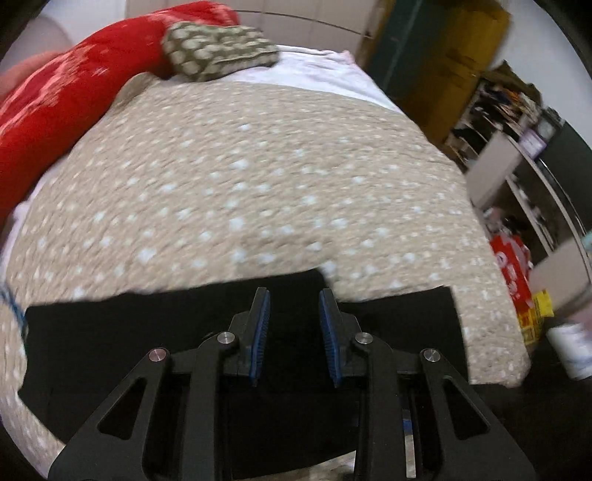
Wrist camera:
Distance of the spot at <168, 67> from the lens? No need to be exact. -> Roughly 41 centimetres.
Distance of the spot at <288, 334> from the lens? No need to be exact. -> Roughly 16 centimetres.
Distance of the spot at <432, 278> from the lens? No need to be exact. -> Roughly 24 centimetres.
Distance of the spot at <318, 427> from the lens? No need to be exact. -> Roughly 13 centimetres.
Distance of the spot at <222, 261> from the lens? No need to be exact. -> Roughly 20 centimetres.
Distance of the spot at <124, 195> from the lens? No need to be exact. -> Roughly 21 centimetres.
Estimate the camera's range to the spot at <348, 121>. No need to be exact. -> Roughly 42 centimetres.
